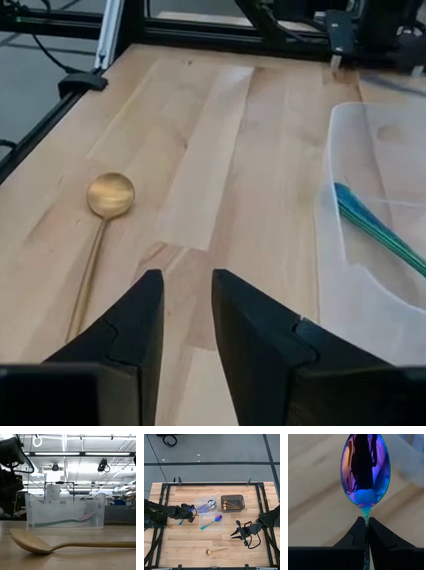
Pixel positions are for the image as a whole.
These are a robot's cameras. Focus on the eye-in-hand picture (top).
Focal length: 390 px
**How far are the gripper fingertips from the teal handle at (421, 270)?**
0.224 metres

